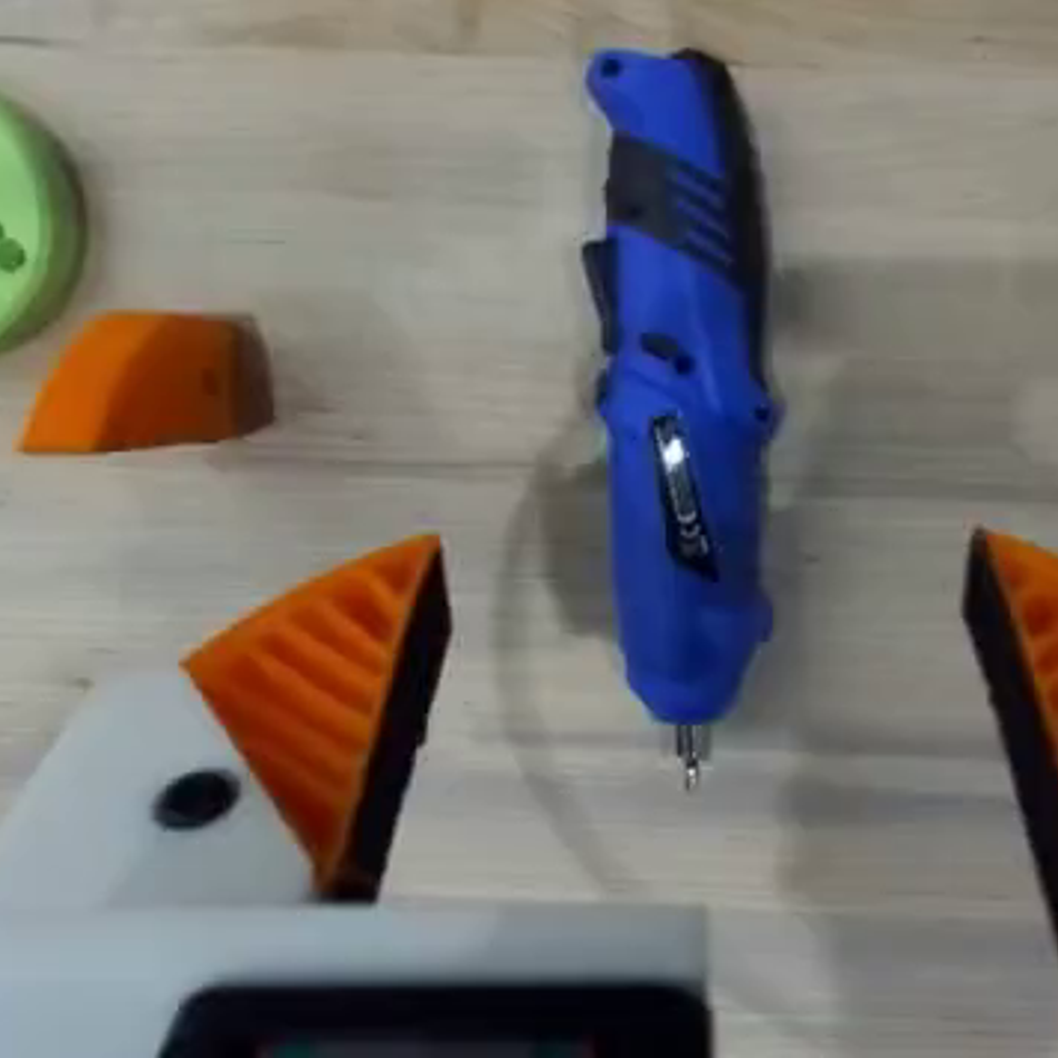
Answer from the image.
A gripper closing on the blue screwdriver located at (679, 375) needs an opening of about 5.4 cm.
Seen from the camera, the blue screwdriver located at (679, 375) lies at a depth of 31.7 cm.
